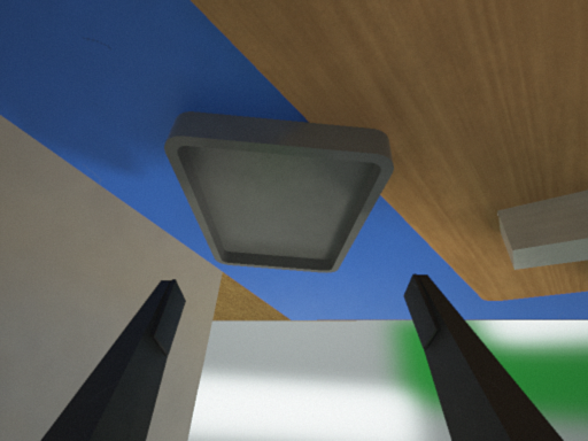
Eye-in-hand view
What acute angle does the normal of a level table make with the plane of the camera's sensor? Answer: 31°
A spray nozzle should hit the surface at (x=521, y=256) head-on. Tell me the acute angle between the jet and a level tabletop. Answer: 90°
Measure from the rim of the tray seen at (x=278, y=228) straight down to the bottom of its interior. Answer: 9mm
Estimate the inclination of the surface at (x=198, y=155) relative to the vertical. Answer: 89°
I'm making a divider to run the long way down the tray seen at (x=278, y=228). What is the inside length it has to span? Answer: 119mm
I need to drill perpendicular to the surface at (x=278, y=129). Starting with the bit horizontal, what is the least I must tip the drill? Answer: 0°
